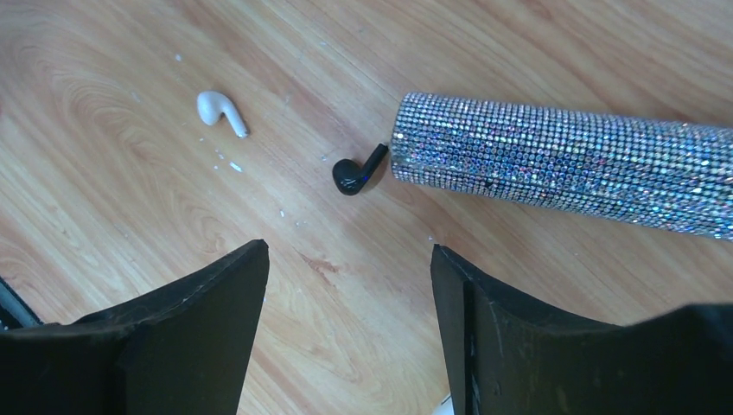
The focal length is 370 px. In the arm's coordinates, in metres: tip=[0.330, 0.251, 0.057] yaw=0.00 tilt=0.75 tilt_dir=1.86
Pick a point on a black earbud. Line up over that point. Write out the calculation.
Black earbud: at (352, 176)
Spot straight below the gripper: (376, 225)
Error right in the image ≈ -0.009 m
Error up in the image ≈ 0.026 m
Image right, in the arm's axes = (cos(yaw), sin(yaw)) = (cos(0.00), sin(0.00)) = (1.000, 0.000)
Image up, in the arm's axes = (-sin(yaw), cos(yaw)) = (0.000, 1.000)
Move = error right × image right + error up × image up = -0.009 × (1.000, 0.000) + 0.026 × (0.000, 1.000) = (-0.009, 0.026) m
Target = tip + move = (0.330, 0.251) + (-0.009, 0.026) = (0.321, 0.277) m
Distance to move = √((-0.009)² + 0.026²) = 0.028 m
Lined up before the move (within 0.02 m)? 0.028 ≥ 0.02, so no
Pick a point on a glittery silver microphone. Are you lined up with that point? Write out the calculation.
Glittery silver microphone: at (634, 170)
Spot straight below the gripper: (376, 225)
Error right in the image ≈ 0.100 m
Error up in the image ≈ 0.032 m
Image right, in the arm's axes = (cos(yaw), sin(yaw)) = (cos(0.00), sin(0.00)) = (1.000, 0.000)
Image up, in the arm's axes = (-sin(yaw), cos(yaw)) = (0.000, 1.000)
Move = error right × image right + error up × image up = 0.100 × (1.000, 0.000) + 0.032 × (0.000, 1.000) = (0.100, 0.032) m
Target = tip + move = (0.330, 0.251) + (0.100, 0.032) = (0.430, 0.283) m
Distance to move = √(0.100² + 0.032²) = 0.105 m
Lined up (within 0.02 m)? 0.105 ≥ 0.02, so no
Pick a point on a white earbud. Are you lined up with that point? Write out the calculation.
White earbud: at (214, 105)
Spot straight below the gripper: (376, 225)
Error right in the image ≈ -0.086 m
Error up in the image ≈ 0.063 m
Image right, in the arm's axes = (cos(yaw), sin(yaw)) = (cos(0.00), sin(0.00)) = (1.000, 0.000)
Image up, in the arm's axes = (-sin(yaw), cos(yaw)) = (0.000, 1.000)
Move = error right × image right + error up × image up = -0.086 × (1.000, 0.000) + 0.063 × (0.000, 1.000) = (-0.086, 0.063) m
Target = tip + move = (0.330, 0.251) + (-0.086, 0.063) = (0.244, 0.314) m
Distance to move = √((-0.086)² + 0.063²) = 0.107 m
Lined up (within 0.02 m)? 0.107 ≥ 0.02, so no
